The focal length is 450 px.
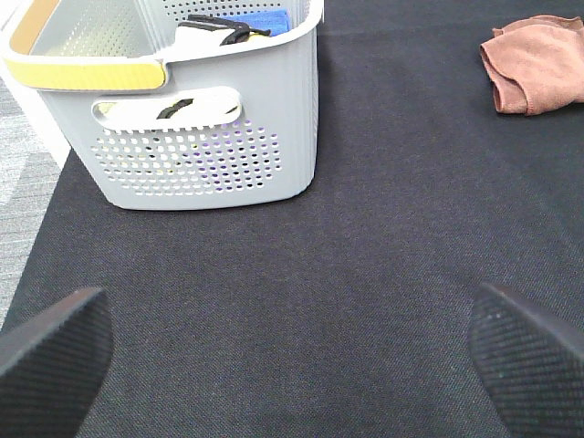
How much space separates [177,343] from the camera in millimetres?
379

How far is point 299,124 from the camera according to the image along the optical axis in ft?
1.273

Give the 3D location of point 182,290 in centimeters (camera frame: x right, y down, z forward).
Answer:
(-9.8, 8.3, 41.0)

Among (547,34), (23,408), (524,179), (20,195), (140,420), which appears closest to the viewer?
(23,408)

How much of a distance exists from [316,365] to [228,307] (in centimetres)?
9.1

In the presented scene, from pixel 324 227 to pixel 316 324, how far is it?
10.0cm

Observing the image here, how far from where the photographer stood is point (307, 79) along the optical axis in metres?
0.363

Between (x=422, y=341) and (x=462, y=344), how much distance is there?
30 mm

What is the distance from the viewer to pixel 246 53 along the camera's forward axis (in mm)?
317

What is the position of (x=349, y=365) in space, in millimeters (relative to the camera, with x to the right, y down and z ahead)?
(47, 130, 354)

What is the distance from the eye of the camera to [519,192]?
450mm

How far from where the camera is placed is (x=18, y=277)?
1.498 feet

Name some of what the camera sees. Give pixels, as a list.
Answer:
- yellow band [87, 74]

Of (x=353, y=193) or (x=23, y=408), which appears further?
(x=353, y=193)

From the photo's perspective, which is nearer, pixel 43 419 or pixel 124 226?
pixel 43 419

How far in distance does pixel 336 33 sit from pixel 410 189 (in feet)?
1.069

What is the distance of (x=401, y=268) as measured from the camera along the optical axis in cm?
40.4

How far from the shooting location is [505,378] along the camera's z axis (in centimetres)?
10.7
